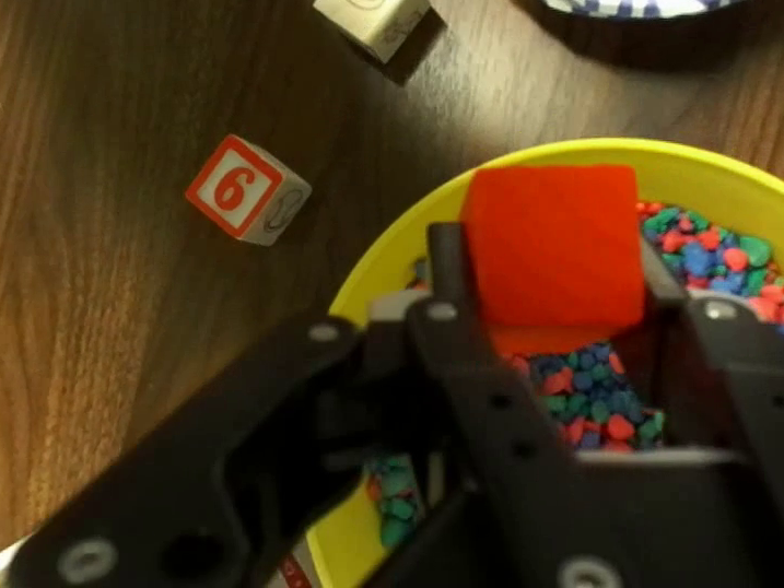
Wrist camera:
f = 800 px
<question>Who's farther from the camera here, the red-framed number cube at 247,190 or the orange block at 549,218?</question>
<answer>The red-framed number cube</answer>
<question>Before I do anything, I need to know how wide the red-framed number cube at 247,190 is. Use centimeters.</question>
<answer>Around 4.0 cm</answer>
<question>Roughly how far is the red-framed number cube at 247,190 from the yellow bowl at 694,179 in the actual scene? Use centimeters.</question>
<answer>Around 15.7 cm</answer>
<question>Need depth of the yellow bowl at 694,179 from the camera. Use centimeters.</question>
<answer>Around 22.8 cm</answer>
